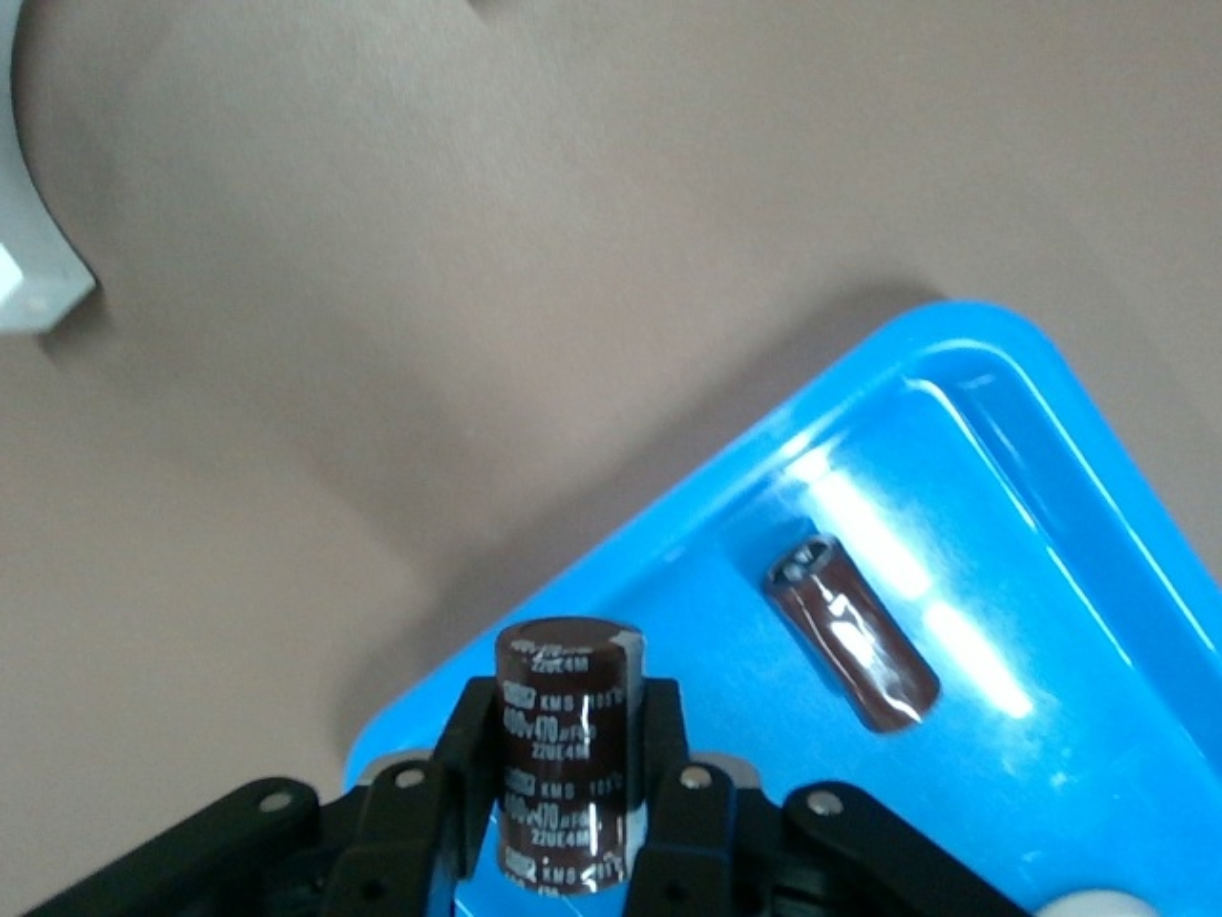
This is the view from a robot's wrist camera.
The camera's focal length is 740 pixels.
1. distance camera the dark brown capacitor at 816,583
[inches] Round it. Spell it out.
nine inches
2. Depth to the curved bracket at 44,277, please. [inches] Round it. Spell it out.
nine inches
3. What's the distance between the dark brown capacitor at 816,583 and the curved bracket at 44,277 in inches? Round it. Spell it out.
ten inches
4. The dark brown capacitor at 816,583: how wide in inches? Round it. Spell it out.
one inch
